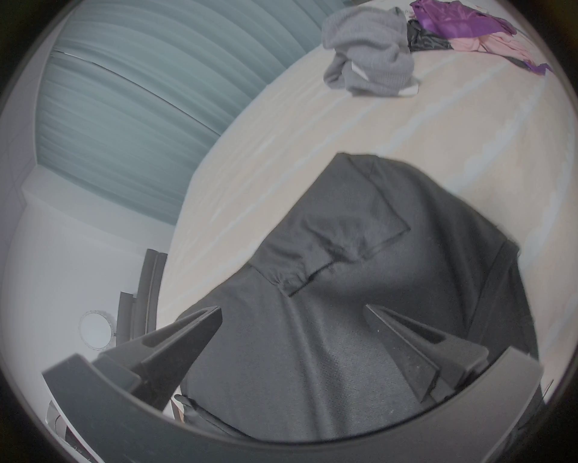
The distance from the camera to pixel (173, 224) exceeds that to pixel (282, 109) by 65.5 in.
Straight-line distance, pixel (418, 135) to pixel (229, 144): 27.1 in.
Pixel (325, 222) is at a depth of 5.4 in.
The real-world distance between pixel (207, 132) and pixel (282, 109) is approximately 45.8 in.
In this image, the depth of pixel (376, 248) is roughly 4.1 in.
